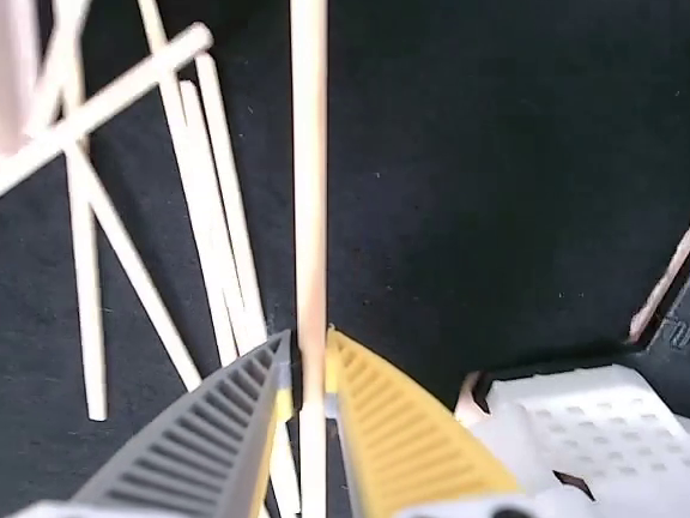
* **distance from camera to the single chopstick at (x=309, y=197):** 13 centimeters.
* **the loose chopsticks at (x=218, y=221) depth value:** 21 centimeters.
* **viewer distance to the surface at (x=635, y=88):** 19 centimeters.
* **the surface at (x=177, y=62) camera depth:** 19 centimeters.
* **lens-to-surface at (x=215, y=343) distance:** 23 centimeters.
